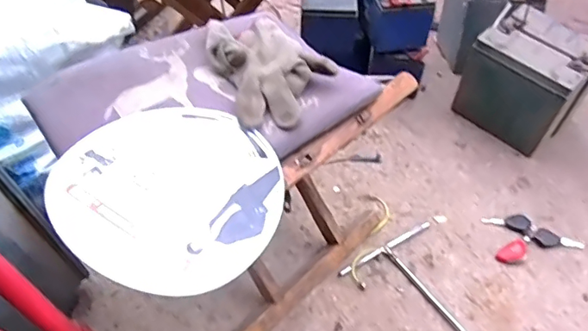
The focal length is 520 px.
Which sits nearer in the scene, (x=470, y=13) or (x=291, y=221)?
(x=291, y=221)

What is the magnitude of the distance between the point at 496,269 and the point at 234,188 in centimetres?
50.8

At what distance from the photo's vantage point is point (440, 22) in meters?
1.18

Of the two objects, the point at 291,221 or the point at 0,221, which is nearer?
the point at 0,221

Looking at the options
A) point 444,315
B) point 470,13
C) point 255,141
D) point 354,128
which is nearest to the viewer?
point 255,141

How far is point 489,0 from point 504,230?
0.43m

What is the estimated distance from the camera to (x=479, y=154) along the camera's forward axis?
94.4 centimetres

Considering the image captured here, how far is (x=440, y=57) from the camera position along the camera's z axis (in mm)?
1111

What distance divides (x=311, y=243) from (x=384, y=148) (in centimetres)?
24.6

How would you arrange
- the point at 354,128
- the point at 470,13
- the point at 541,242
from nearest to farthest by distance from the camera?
1. the point at 354,128
2. the point at 541,242
3. the point at 470,13

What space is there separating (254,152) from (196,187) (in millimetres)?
67

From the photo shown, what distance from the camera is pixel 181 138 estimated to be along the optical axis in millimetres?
528

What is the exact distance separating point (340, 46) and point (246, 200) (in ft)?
1.80

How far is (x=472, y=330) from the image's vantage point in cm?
72.2

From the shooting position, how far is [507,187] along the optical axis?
0.89m

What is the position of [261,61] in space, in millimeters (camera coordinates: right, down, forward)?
(-38, -122, 609)

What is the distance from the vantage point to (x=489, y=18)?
97.8 cm

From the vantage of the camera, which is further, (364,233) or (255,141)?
(364,233)

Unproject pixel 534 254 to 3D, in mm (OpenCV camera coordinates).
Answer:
(379, 141, 815)

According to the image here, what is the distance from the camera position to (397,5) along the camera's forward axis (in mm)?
872

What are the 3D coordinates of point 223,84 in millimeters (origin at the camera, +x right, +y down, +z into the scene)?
(-80, -93, 586)

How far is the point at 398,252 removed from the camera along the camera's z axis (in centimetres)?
80.2

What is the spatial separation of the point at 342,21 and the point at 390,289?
47.0cm
